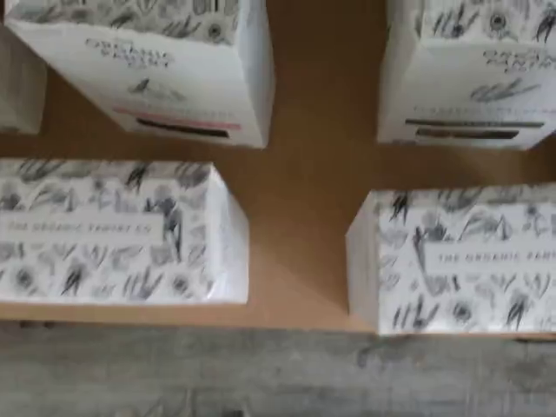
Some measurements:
(1) Compare the depth of pixel (95, 399) and pixel (537, 56). Which is farther?
Solution: pixel (95, 399)
(2) Compare the depth of pixel (536, 19) and pixel (309, 245). Which is farther?
Solution: pixel (309, 245)
(3) Compare the depth of pixel (393, 137) and pixel (95, 373). Which is farther?
Solution: pixel (95, 373)
(4) Guess how far pixel (57, 309) is from the lens. Roughly is fine.
Solution: 17 inches
(5) Tell me the distance between pixel (537, 56) and pixel (95, 399). Roughly is fine.
Solution: 17 inches
